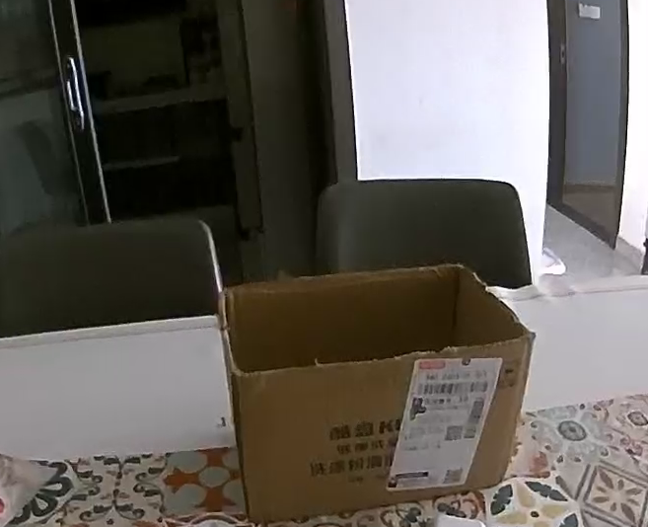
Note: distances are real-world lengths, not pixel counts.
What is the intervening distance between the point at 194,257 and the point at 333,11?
0.949m

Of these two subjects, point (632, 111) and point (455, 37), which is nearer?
point (455, 37)

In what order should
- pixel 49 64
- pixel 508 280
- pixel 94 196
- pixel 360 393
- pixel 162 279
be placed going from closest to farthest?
pixel 360 393 < pixel 162 279 < pixel 508 280 < pixel 49 64 < pixel 94 196

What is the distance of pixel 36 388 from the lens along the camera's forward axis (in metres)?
0.680

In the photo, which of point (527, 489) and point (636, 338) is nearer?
point (527, 489)

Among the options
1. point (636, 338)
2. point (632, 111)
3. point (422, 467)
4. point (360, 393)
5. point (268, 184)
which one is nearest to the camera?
point (360, 393)

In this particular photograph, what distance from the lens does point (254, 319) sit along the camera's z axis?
1.858 ft

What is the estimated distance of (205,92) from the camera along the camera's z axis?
1914 millimetres

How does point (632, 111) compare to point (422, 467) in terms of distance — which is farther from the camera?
point (632, 111)

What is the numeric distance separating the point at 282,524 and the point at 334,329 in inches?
7.62

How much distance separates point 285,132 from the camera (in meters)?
1.850

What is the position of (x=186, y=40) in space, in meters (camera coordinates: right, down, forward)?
(-0.402, -0.717, 1.806)

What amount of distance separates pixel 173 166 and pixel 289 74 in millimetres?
497

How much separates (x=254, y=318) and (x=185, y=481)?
0.168 metres

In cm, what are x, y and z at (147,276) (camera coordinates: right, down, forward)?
(-26.3, 1.7, 88.3)

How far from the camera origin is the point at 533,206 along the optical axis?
1.848m

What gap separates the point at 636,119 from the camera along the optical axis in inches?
111.77

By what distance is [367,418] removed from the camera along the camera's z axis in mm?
451

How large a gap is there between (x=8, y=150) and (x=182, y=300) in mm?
1090

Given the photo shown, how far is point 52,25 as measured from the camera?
58.98 inches

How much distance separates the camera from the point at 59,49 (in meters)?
1.524

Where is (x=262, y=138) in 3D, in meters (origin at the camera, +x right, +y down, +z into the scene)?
(-0.179, -0.388, 1.851)

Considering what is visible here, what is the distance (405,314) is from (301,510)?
216 millimetres
